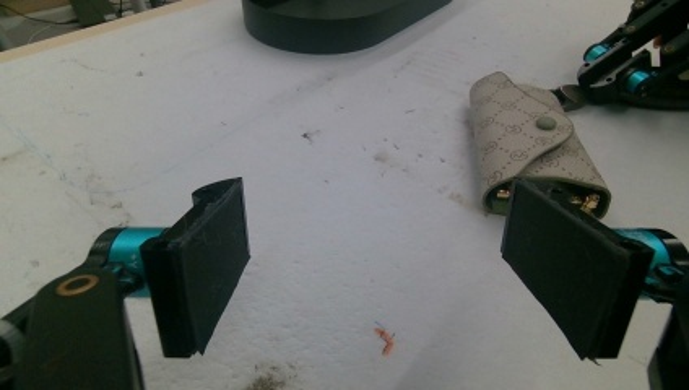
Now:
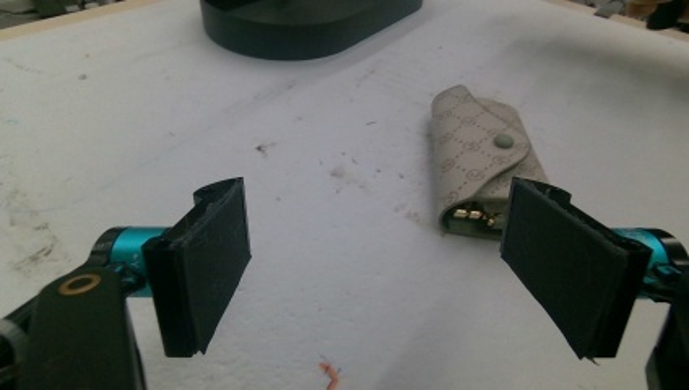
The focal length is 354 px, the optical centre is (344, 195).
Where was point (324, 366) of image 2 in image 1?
[379, 331]
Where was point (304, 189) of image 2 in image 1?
[350, 172]
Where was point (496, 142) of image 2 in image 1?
[538, 124]
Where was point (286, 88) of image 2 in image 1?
[327, 80]
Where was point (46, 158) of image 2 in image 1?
[114, 146]
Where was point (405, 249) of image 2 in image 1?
[450, 227]
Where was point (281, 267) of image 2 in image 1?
[333, 242]
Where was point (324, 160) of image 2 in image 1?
[367, 145]
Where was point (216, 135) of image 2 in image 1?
[264, 124]
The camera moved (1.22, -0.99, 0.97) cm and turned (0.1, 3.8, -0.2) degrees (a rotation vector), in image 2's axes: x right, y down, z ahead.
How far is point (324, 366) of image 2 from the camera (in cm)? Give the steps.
Same point in image 1: (379, 331)
Lens distortion: small
Without the rotation = (379, 331) rotated by (-0.1, -3.8, 0.2) degrees = (355, 331)
Parallax in y = 331 − 366 = -35 px
Pixels from centre = 331 − 195 = 136 px
Depth = (focal length × move down − pixels from centre × move ahead) / parallax = (354 × (-0.99) − 136 × 0.97) / (-35) = (-350.46 − 131.92) / (-35) = -482.38 / (-35) = 13.8 cm
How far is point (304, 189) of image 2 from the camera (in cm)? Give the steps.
Same point in image 1: (350, 172)
Lens distortion: small
Without the rotation = (350, 172) rotated by (-0.1, -3.8, 0.2) degrees = (327, 173)
Parallax in x = 327 − 304 = 23 px
Pixels from centre = 327 − 344 = -17 px
Depth = (focal length × move right − pixels from centre × move ahead) / parallax = (354 × 1.22 − (-17) × 0.97) / 23 = (431.88 − (-16.49)) / 23 = 448.37 / 23 = 19.5 cm
